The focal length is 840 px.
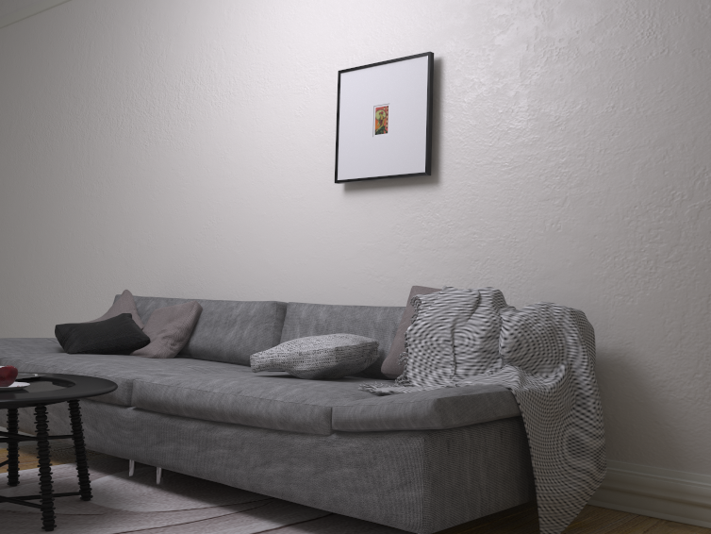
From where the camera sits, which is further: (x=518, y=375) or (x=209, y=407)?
(x=209, y=407)

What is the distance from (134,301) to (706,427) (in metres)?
3.05

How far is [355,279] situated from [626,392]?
1.45 meters

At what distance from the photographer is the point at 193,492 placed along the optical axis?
3.24 meters

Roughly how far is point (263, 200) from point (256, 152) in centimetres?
29

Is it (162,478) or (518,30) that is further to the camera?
(518,30)

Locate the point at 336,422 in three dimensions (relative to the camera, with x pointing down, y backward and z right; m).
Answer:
(0.48, -2.62, -0.06)

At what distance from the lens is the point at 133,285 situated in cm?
538

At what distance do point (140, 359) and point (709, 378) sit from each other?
2.49 m

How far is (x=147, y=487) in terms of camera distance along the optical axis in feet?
10.9

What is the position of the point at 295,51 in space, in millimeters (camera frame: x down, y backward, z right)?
(-1174, -4506, -327)

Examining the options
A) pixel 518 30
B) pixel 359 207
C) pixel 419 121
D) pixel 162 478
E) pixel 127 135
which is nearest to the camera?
pixel 162 478

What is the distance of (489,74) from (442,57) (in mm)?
285

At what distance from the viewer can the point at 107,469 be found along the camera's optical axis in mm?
3616

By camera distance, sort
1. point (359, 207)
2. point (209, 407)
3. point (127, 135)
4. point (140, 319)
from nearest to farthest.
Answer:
point (209, 407), point (359, 207), point (140, 319), point (127, 135)

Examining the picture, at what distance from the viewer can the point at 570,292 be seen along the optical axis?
3.39 m

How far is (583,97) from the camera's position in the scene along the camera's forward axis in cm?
339

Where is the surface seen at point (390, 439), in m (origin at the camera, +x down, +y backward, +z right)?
(0.51, -2.50, 0.10)

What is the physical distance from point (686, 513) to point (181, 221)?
10.7ft

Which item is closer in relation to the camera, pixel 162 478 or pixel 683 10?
pixel 683 10

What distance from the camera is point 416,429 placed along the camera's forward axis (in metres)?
2.46

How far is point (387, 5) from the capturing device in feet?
13.4

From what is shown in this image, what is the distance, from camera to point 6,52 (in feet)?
22.1
